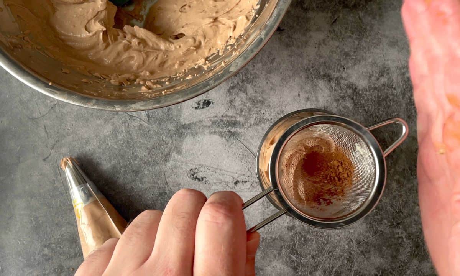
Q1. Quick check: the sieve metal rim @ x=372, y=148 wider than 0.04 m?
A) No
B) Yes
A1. B

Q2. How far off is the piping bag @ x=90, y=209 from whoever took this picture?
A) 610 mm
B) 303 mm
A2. B

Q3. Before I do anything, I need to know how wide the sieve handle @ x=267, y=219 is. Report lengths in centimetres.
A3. 2.3 cm

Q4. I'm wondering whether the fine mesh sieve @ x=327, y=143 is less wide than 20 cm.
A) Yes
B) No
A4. A

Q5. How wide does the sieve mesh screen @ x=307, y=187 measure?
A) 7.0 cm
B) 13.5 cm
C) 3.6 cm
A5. A

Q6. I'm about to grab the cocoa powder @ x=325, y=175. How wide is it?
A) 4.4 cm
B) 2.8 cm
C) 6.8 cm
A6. A

